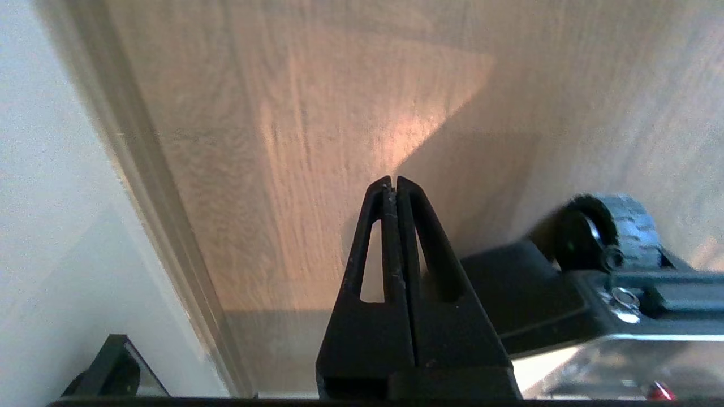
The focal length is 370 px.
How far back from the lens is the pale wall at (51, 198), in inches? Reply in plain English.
The distance from the camera to the pale wall at (51, 198) is 13.2 inches.
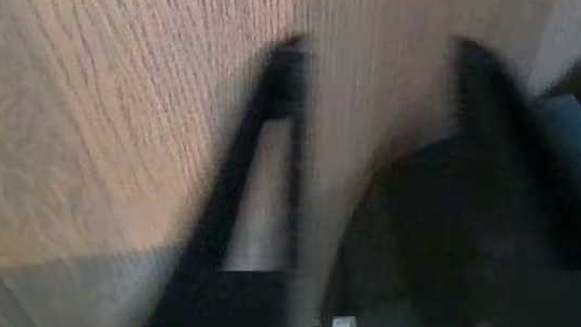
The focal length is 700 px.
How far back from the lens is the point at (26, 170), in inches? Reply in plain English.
The distance from the camera to the point at (26, 170) is 23.4 inches.
